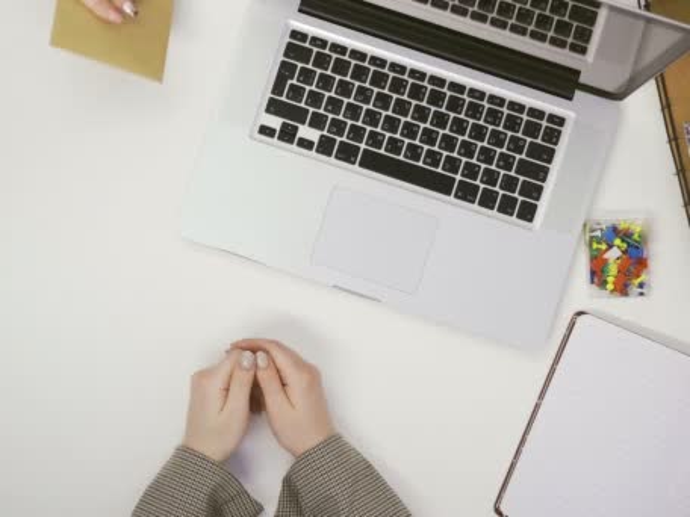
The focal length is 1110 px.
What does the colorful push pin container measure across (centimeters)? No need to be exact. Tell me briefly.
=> About 5 cm, judging by the image.
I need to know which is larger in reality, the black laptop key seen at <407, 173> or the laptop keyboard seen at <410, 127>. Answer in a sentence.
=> The laptop keyboard is larger.
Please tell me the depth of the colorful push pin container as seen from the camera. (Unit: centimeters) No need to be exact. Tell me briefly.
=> 100 cm or so.
